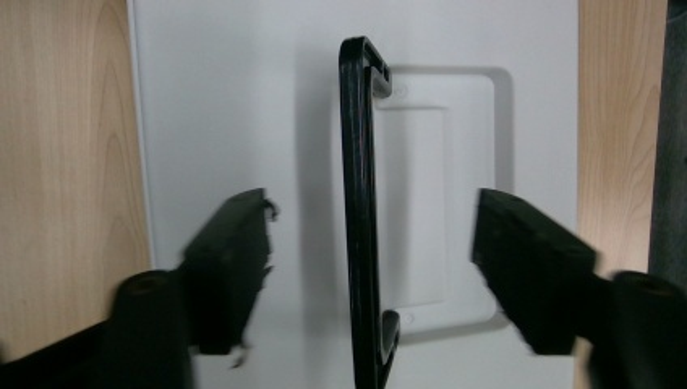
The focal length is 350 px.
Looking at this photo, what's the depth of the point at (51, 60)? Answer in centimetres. 24 centimetres
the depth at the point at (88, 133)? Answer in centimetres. 24 centimetres
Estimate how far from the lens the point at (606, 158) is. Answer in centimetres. 32 centimetres
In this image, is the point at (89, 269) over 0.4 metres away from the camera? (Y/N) N
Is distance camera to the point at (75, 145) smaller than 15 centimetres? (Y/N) N
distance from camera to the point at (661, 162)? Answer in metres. 1.10 metres
